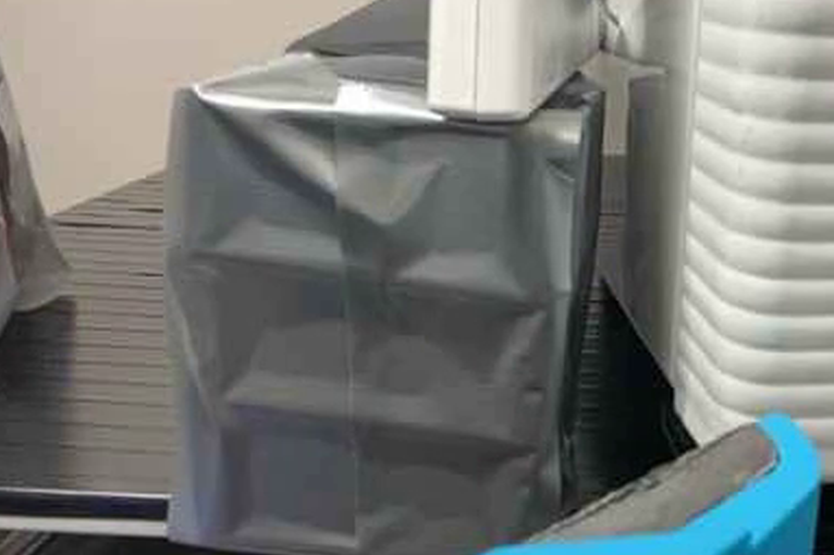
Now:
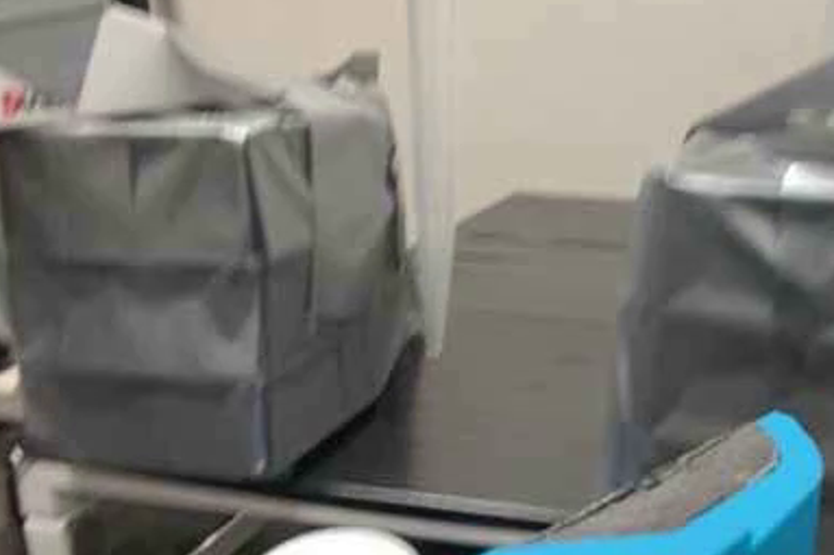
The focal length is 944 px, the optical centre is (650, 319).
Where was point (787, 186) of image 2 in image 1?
[339, 104]
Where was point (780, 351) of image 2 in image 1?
[357, 296]
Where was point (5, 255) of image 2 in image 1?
out of view
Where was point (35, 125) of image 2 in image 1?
out of view
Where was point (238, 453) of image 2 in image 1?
out of view
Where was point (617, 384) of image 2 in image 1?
[177, 342]
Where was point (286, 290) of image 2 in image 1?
out of view
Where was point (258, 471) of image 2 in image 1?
out of view
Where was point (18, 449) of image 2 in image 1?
out of view
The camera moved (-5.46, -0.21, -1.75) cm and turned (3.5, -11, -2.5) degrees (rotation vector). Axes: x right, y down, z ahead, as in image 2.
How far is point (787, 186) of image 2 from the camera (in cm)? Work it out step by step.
Same point in image 1: (339, 104)
Lens distortion: small
Corrected for the turn = (339, 104) rotated by (-3.5, 11, 2.5) degrees = (540, 163)
Disparity in x = 540 - 787 = -247 px
Pixels from centre = 540 - 650 = -110 px
Depth = (focal length × move right - pixels from centre × move ahead) / disparity = (944 × (-5.46) - (-110) × (-1.75)) / (-247) = (-5154.24 - 192.5) / (-247) = -5346.74 / (-247) = 21.6 cm
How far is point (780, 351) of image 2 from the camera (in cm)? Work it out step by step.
Same point in image 1: (357, 296)
Lens distortion: small
Corrected for the turn = (357, 296) rotated by (-3.5, 11, 2.5) degrees = (547, 345)
Disparity in x = 547 - 780 = -233 px
Pixels from centre = 547 - 650 = -103 px
Depth = (focal length × move right - pixels from centre × move ahead) / disparity = (944 × (-5.46) - (-103) × (-1.75)) / (-233) = (-5154.24 - 180.25) / (-233) = -5334.49 / (-233) = 22.9 cm
